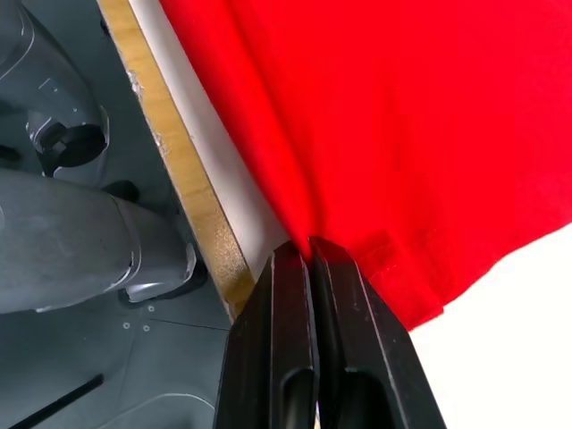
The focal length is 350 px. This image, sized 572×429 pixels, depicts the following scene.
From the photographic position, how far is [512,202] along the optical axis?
11.1cm

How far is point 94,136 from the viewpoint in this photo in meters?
0.531

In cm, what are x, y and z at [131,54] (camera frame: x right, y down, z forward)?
(-5.3, -5.4, 11.9)

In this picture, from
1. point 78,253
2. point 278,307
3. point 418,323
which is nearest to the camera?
point 278,307

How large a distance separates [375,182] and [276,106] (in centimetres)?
3.8

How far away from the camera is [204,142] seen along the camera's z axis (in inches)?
4.40

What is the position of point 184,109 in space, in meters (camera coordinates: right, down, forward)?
(-0.034, -0.034, 0.115)

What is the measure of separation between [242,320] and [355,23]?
10.7cm

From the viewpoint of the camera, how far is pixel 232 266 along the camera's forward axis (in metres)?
0.101

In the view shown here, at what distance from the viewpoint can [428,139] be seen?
11.3 centimetres

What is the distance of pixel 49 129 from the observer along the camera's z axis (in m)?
0.471

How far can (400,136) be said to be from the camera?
0.112 meters

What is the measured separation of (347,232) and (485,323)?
0.179 ft

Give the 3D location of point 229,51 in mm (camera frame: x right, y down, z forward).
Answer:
(-18, -50, 108)

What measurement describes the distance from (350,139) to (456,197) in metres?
0.038

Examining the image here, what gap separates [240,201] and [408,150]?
0.182 ft

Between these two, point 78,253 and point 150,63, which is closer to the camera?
point 150,63

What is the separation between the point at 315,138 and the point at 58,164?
56.1cm

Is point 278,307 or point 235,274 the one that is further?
point 235,274

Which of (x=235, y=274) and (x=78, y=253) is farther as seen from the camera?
(x=78, y=253)

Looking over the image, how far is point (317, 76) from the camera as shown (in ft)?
0.369

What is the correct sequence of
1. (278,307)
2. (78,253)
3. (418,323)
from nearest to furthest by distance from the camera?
(278,307) → (418,323) → (78,253)

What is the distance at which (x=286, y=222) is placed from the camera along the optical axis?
0.094 meters
